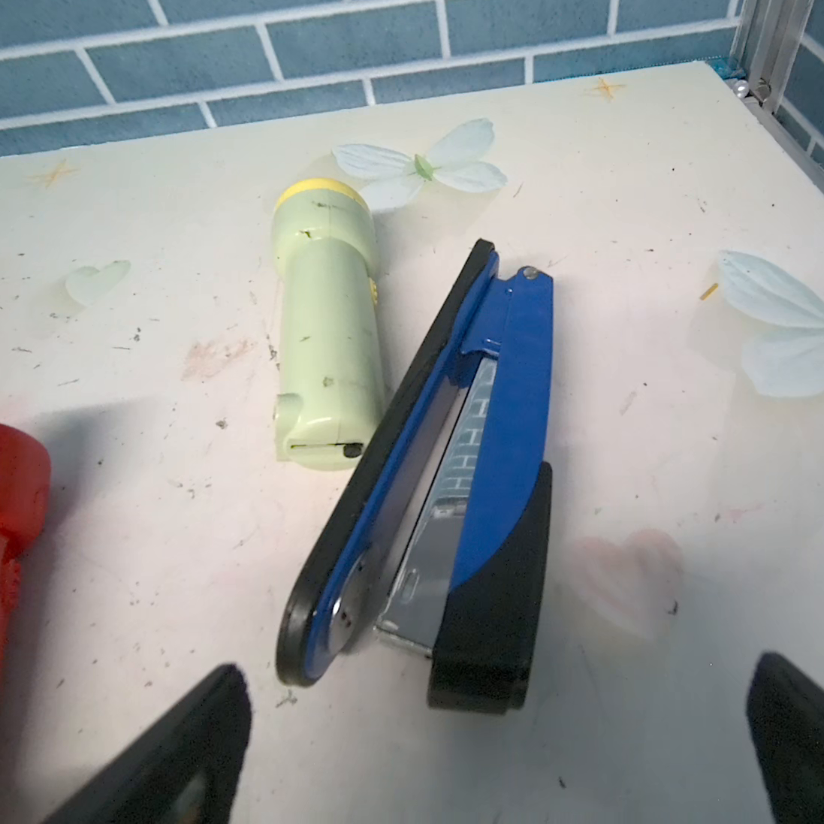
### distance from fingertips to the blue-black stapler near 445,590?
4 cm

